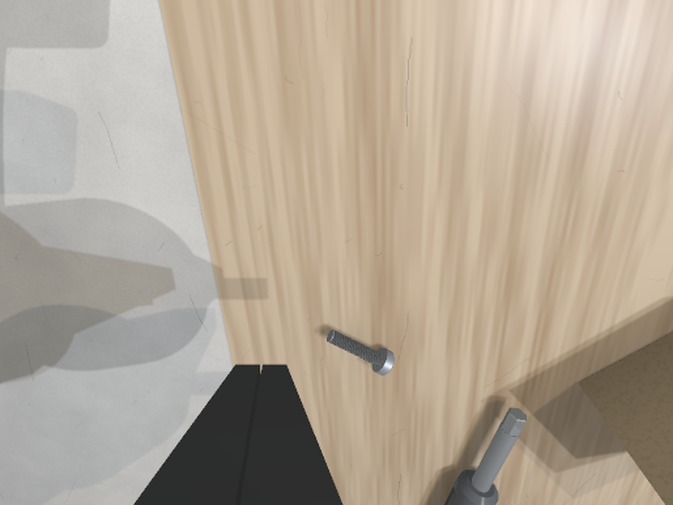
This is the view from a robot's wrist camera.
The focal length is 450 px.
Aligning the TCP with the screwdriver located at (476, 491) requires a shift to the right.
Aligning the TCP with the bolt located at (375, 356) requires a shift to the right.
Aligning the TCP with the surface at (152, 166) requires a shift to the left.
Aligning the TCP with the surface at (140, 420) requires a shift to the left.
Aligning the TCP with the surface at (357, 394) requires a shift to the right.
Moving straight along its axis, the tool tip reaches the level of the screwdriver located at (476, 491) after 0.04 m.
